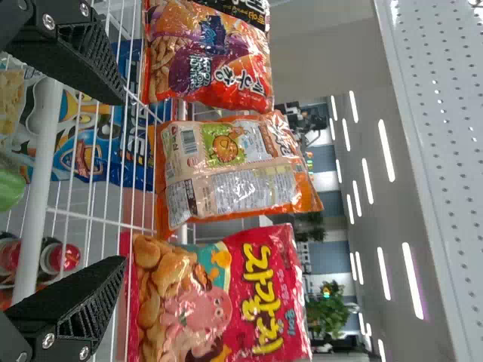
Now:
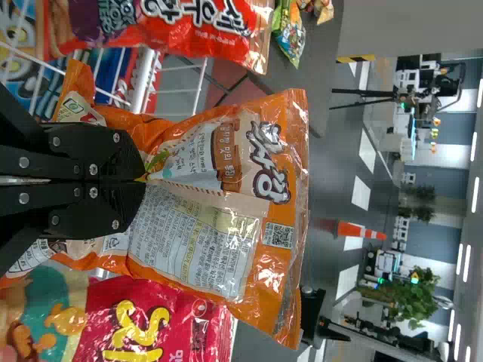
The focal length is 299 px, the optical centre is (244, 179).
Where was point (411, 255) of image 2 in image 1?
[317, 274]
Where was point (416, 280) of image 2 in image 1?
[327, 294]
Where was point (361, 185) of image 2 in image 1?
[264, 220]
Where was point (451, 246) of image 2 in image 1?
[344, 257]
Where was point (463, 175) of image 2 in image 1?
[337, 195]
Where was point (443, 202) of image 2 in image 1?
[329, 221]
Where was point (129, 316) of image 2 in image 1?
[251, 252]
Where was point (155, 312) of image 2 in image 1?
[262, 248]
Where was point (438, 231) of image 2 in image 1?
[332, 247]
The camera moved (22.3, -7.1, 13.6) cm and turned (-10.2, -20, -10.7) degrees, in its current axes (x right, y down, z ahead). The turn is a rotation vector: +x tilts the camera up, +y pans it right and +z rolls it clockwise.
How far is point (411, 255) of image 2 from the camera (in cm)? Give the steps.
Match in image 1: (317, 274)
Lens distortion: small
Corrected for the turn = (317, 274) rotated by (10.2, 20, 10.7) degrees = (419, 251)
Disparity in x = 419 - 411 = 8 px, too small to triangulate
Depth ≈ 660.7 cm
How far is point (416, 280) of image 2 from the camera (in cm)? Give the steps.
Match in image 1: (327, 294)
Lens distortion: small
Corrected for the turn = (327, 294) rotated by (10.2, 20, 10.7) degrees = (425, 274)
Disparity in x = 425 - 416 = 9 px, too small to triangulate
Depth ≈ 634.3 cm
